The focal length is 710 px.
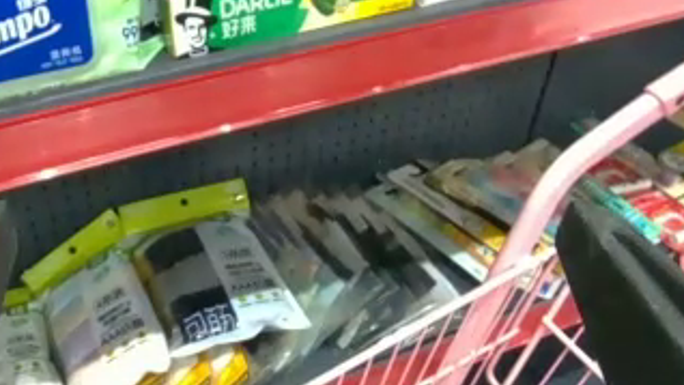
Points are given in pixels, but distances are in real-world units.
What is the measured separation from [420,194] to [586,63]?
0.333 metres

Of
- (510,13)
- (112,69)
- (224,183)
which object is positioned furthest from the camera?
(224,183)

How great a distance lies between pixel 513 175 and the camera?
107.5 cm

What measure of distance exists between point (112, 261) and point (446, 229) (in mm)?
507

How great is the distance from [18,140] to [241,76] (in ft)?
0.504

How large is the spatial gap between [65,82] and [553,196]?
0.412m

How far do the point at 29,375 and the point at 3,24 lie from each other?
1.501 feet

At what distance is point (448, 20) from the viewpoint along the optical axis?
56.2cm

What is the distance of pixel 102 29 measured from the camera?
1.362 ft

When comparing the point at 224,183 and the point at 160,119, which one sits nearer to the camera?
the point at 160,119

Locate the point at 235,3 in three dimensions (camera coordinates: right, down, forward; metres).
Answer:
(-0.072, -0.126, 0.479)

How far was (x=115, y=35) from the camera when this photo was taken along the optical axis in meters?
0.424

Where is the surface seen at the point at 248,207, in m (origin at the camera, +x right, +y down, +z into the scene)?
(-0.114, 0.018, 0.864)

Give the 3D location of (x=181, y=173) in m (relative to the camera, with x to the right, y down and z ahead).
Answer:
(-0.197, -0.024, 0.862)

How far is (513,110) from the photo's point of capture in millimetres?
1115

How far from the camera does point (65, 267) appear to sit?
79.5 centimetres

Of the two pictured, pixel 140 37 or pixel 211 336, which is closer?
pixel 140 37

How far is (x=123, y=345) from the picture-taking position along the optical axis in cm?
72.0

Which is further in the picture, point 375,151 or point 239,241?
point 375,151

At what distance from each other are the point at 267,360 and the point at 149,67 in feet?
1.434

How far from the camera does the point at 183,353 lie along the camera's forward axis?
28.22 inches

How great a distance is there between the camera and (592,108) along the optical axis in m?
1.213

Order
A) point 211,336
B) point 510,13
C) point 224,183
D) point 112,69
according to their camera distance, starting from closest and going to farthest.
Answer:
point 112,69 → point 510,13 → point 211,336 → point 224,183
